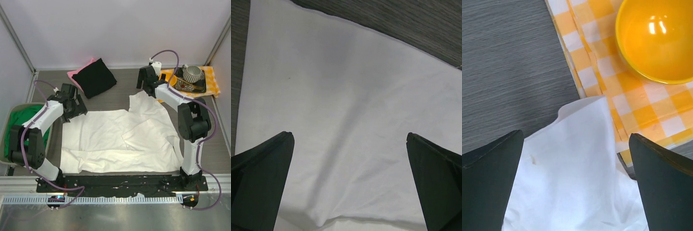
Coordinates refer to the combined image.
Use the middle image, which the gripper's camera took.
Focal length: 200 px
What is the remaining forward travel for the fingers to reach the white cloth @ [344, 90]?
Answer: 6.7 centimeters from the fingertips.
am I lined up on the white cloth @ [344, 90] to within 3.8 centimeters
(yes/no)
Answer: Yes.
